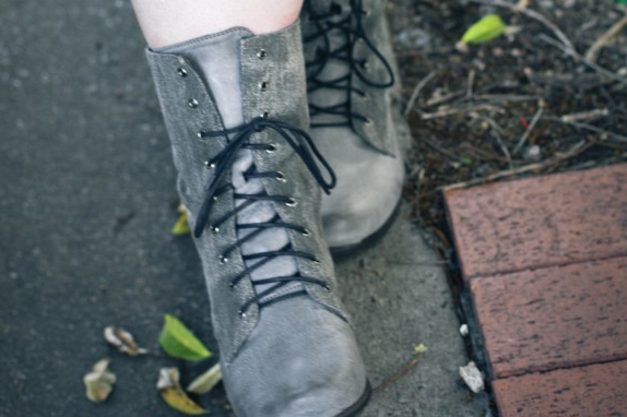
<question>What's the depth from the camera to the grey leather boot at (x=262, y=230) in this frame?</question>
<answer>around 103.4 cm</answer>
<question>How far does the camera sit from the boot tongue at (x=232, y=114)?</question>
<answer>around 101.8 cm</answer>
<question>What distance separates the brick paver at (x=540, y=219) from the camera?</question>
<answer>around 114.4 cm</answer>
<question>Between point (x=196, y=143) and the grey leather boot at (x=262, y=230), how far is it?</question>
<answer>around 8.0 cm</answer>
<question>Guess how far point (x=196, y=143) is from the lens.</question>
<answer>around 102.6 cm</answer>
